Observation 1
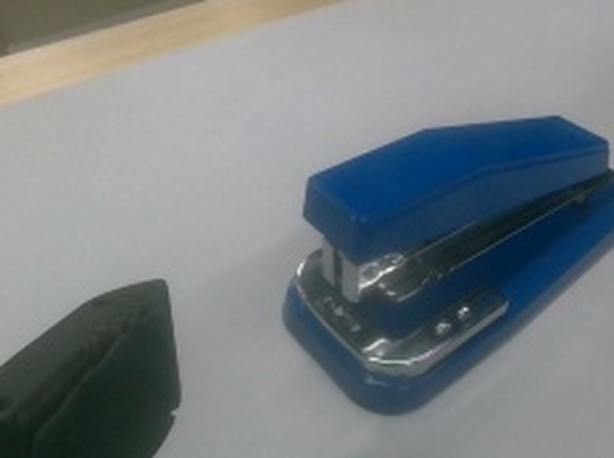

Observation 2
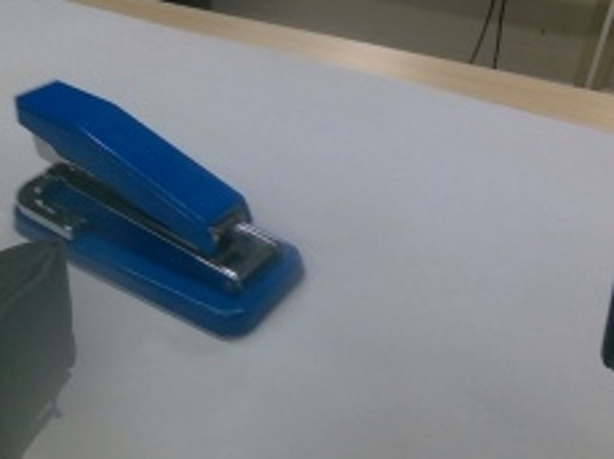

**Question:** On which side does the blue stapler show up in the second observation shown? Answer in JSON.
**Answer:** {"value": "left"}

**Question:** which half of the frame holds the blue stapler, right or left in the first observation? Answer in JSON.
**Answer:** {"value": "right"}

